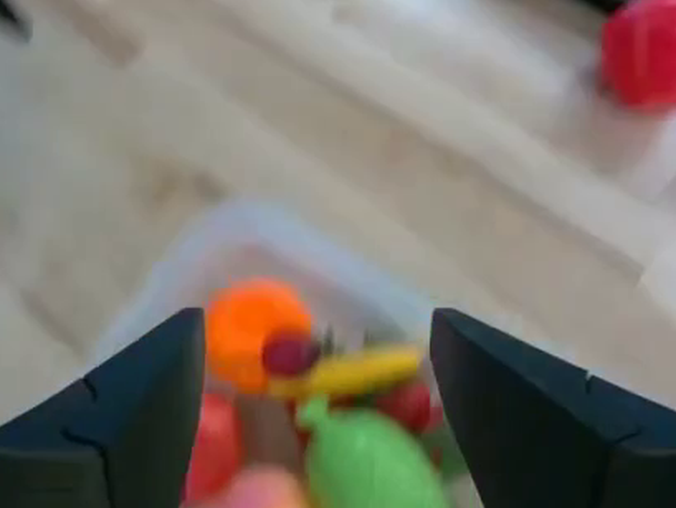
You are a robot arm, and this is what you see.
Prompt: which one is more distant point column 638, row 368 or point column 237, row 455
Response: point column 638, row 368

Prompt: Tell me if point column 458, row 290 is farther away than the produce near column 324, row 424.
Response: yes

